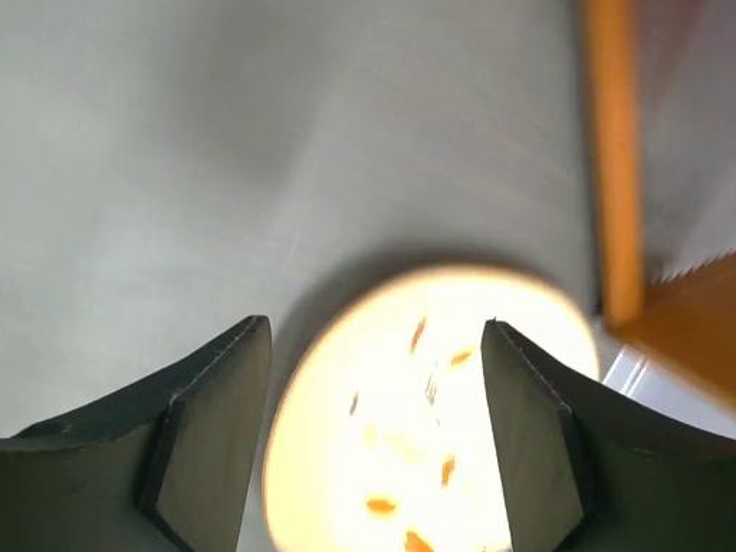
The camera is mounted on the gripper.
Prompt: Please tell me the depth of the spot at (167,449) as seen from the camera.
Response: 7.6 cm

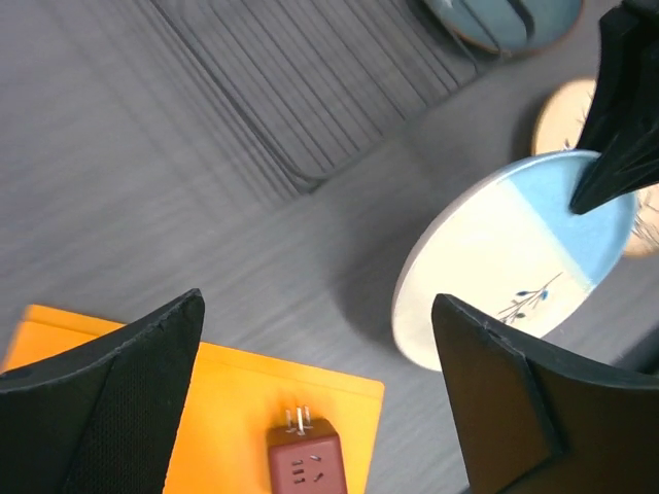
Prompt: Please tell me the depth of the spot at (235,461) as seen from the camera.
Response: 34.1 cm

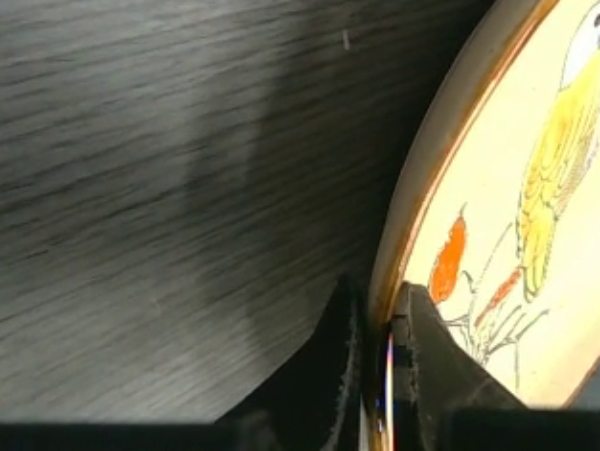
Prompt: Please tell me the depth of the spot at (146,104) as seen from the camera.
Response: 11.0 cm

